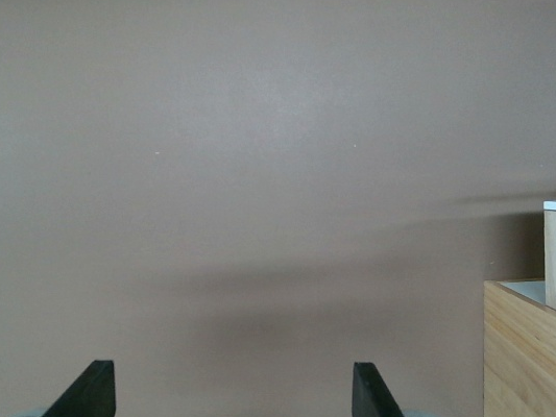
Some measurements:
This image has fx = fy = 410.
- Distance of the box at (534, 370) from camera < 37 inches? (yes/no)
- yes
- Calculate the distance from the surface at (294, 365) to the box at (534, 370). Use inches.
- around 11.9 inches
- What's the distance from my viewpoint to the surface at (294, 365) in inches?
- around 23.5 inches
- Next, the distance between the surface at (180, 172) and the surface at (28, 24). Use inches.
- around 11.5 inches
